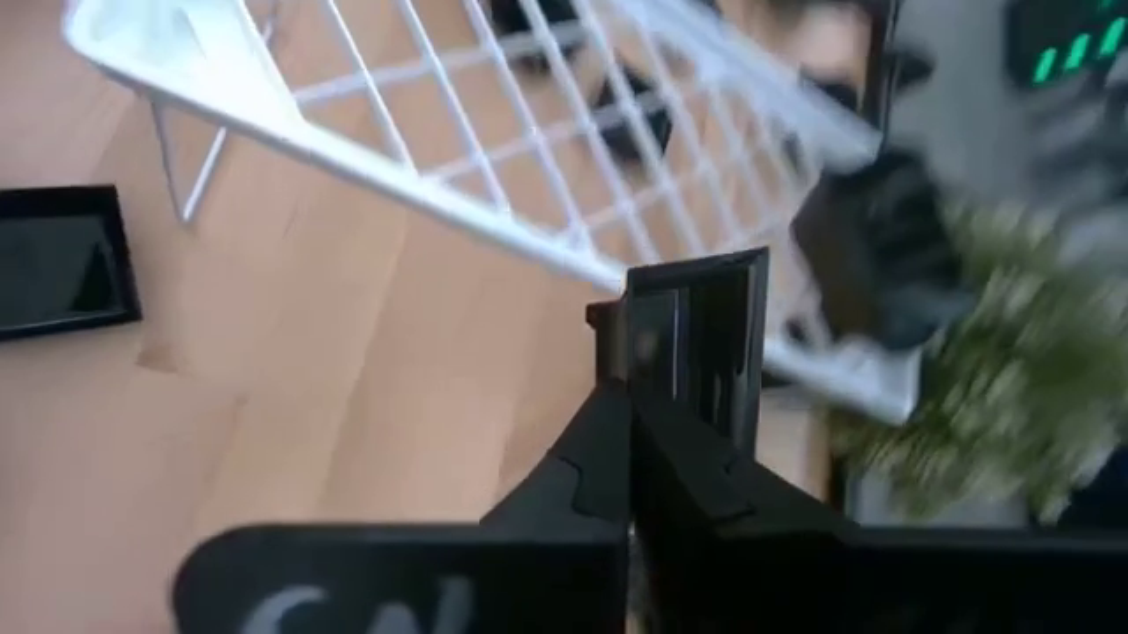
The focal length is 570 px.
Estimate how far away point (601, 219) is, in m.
0.40
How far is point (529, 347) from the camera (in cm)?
35.6
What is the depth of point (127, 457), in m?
0.25
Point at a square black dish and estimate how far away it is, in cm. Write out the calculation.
Location: (67, 289)
Opposite edges: (61, 187), (70, 329)
Span in the image = sqrt((70 - 61)^2 + (329 - 187)^2) = 142 px
Real span ≈ 6.2 cm
Depth = focal length * real span / span in the image = 570 * 6.2 / 142 = 24.9 cm
